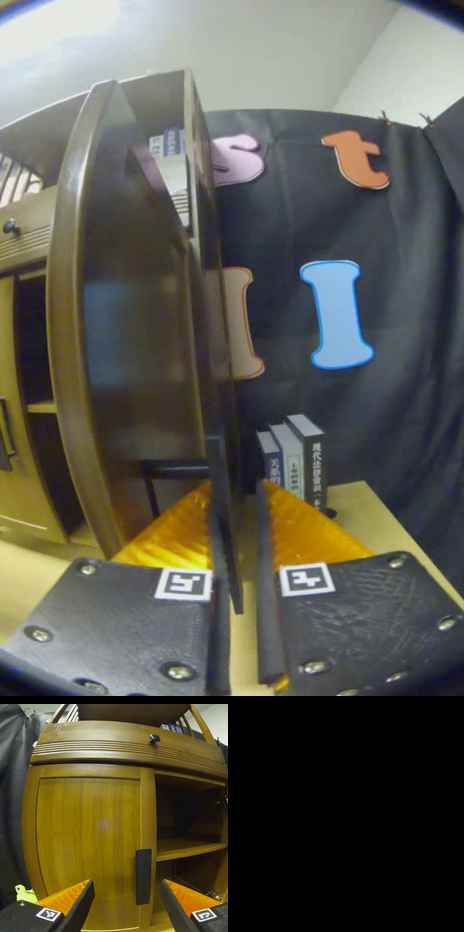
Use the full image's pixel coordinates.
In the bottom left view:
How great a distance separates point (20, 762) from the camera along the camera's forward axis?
566 mm

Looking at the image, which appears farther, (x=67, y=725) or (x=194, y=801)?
(x=194, y=801)

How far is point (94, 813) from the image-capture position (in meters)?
0.244

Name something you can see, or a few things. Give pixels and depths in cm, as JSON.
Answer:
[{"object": "small yellow-green toy", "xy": [25, 894], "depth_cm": 30.5}]

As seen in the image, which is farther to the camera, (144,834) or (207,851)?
(207,851)

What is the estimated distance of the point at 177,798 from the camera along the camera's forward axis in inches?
24.42

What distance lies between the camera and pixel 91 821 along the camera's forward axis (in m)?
0.242

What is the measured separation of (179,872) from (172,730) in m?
0.833

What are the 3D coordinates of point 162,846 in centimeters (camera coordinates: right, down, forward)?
(14.0, 9.5, 37.2)

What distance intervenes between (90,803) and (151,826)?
0.126 m

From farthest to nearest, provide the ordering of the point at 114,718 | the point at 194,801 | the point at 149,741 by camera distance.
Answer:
the point at 114,718 > the point at 194,801 > the point at 149,741

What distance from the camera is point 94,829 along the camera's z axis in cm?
24.2

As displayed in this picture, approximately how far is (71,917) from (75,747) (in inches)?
12.11

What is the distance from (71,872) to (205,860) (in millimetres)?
472

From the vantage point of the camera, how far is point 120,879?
0.796ft

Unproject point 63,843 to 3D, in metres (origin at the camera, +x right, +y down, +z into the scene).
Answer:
(-0.092, 0.051, 0.233)

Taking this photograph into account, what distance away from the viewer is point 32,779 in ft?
0.748

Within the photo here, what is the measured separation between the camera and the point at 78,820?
0.239m
